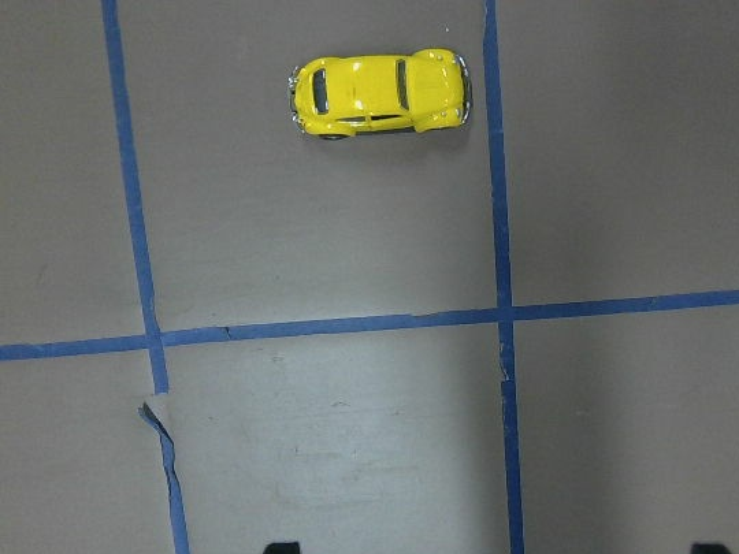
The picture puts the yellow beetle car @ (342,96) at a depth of 0.391 meters.
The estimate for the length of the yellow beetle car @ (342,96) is 0.115 meters.
